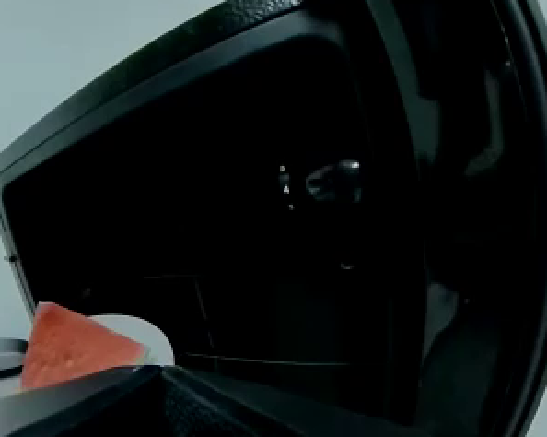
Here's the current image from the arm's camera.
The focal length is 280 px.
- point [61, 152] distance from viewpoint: 6.5in
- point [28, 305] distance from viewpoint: 8.5in
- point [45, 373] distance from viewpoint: 4.3in
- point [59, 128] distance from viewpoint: 6.2in
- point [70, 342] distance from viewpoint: 4.7in
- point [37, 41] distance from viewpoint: 19.2in
